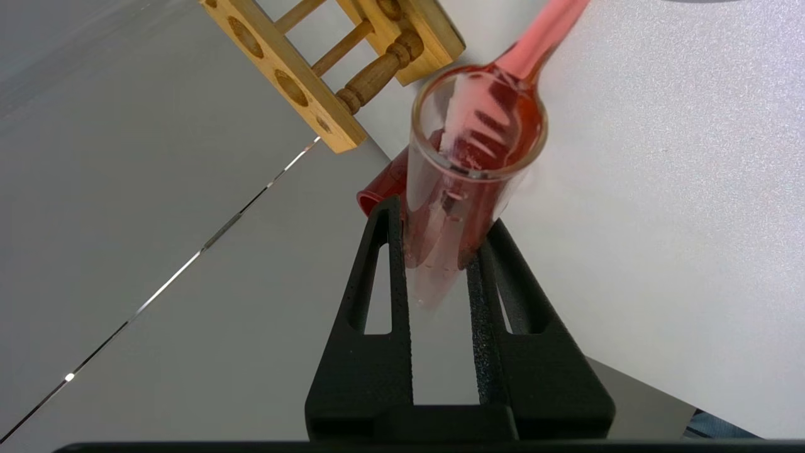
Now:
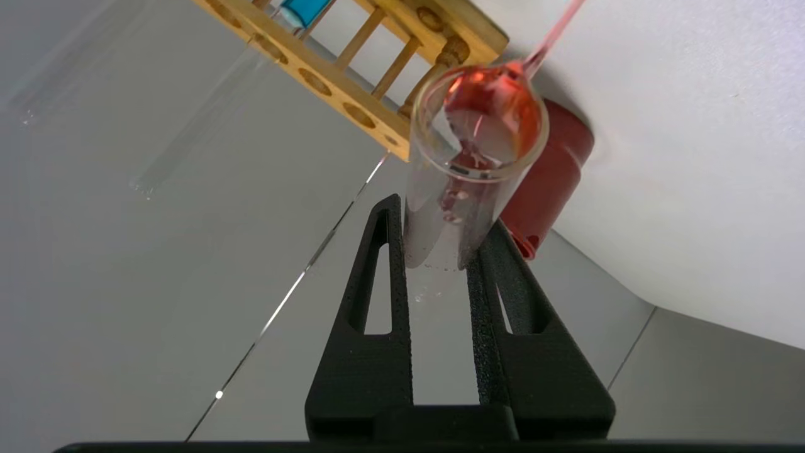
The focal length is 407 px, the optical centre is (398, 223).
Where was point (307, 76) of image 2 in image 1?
[237, 28]
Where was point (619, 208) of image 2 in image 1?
[534, 240]
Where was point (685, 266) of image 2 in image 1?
[580, 304]
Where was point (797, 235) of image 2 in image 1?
[682, 290]
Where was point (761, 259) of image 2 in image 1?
[647, 307]
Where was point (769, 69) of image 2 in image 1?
[701, 131]
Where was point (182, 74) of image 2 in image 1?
out of view
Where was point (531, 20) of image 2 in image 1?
[492, 31]
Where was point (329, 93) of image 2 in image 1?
[261, 55]
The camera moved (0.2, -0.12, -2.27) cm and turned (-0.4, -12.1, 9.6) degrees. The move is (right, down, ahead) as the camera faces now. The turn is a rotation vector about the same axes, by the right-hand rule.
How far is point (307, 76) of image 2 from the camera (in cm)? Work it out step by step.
In image 1: (237, 28)
Lens distortion: small
Without the rotation = (237, 28) rotated by (0.4, 12.1, -9.6) degrees = (301, 58)
Parallax in y = 58 - 76 = -18 px
Pixels from centre = 58 - 223 = -165 px
Depth = (focal length * move down - pixels from centre * move ahead) / parallax = (407 * (-0.12) - (-165) * (-2.27)) / (-18) = (-48.84 - 374.55) / (-18) = -423.39 / (-18) = 23.5 cm
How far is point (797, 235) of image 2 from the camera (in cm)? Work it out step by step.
In image 1: (682, 290)
Lens distortion: small
Without the rotation = (682, 290) rotated by (0.4, 12.1, -9.6) degrees = (843, 234)
Parallax in x = 843 - 797 = 46 px
Pixels from centre = 843 - 398 = 445 px
Depth = (focal length * move right - pixels from centre * move ahead) / parallax = (407 * 0.2 - 445 * (-2.27)) / 46 = (81.4 - (-1010.15)) / 46 = 1091.55 / 46 = 23.7 cm
